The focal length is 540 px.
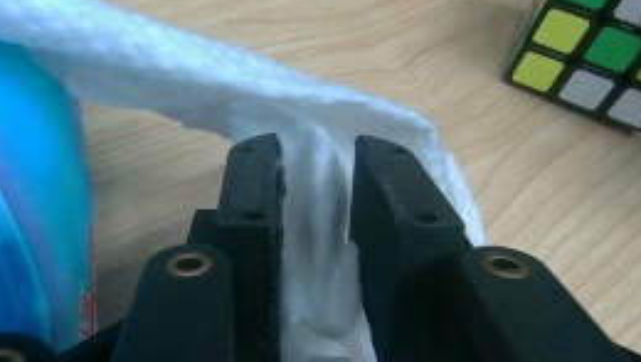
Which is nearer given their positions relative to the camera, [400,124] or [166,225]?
[400,124]

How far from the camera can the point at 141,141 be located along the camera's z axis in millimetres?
163

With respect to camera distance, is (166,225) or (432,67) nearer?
(166,225)

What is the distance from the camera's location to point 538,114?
216 mm

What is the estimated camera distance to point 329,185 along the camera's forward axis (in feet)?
0.373

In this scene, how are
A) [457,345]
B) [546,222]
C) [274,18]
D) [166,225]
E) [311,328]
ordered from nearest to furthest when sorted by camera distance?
[457,345], [311,328], [166,225], [546,222], [274,18]

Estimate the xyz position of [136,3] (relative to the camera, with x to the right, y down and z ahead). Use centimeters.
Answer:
(-7.1, -6.8, 19.7)

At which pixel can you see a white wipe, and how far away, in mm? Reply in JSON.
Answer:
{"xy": [151, 75], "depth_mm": 90}

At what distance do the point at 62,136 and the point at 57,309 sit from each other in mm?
33

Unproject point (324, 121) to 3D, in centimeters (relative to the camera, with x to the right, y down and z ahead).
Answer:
(0.0, -1.3, 11.4)

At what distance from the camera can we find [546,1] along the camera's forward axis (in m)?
0.195

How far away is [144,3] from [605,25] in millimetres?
165

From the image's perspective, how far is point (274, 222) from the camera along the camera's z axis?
0.264 ft

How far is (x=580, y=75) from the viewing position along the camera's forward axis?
0.208 m

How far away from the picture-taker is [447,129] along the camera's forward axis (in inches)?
7.85

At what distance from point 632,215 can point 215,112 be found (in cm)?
16.1

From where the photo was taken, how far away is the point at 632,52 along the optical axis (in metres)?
0.195
